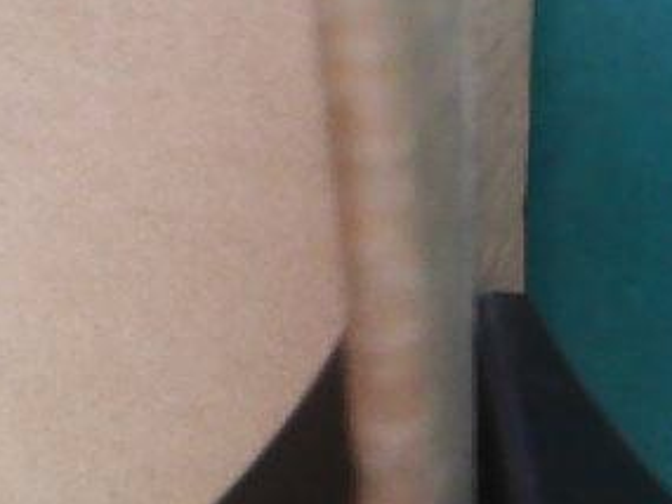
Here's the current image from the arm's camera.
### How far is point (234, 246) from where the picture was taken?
17.8 cm

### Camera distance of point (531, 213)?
16.8 cm

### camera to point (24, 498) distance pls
21.0 cm

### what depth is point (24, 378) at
20.1 cm

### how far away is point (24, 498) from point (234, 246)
6.3 cm

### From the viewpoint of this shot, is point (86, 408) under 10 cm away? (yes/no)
no

